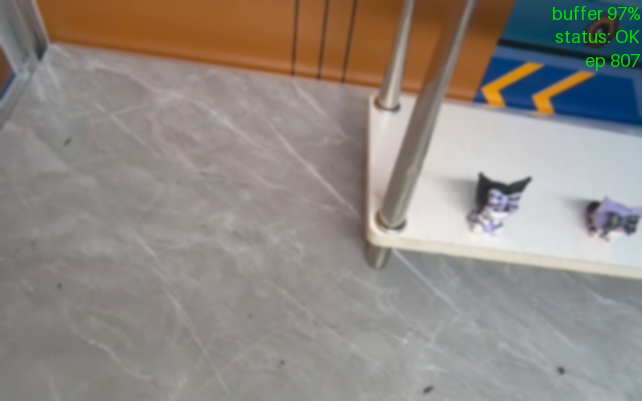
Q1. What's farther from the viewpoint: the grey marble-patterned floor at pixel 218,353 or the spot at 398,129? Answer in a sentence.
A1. The spot at 398,129 is farther.

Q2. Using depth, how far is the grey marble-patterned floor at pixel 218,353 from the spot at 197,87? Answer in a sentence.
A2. That's roughly 13 inches.

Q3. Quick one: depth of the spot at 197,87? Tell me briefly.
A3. 24 inches from the camera.

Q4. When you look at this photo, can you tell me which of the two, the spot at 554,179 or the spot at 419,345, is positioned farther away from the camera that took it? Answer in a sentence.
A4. The spot at 554,179 sits farther back.

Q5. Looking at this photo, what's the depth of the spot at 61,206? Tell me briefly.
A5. 19 inches, roughly.

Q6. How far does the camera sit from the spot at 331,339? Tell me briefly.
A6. Approximately 17 inches.

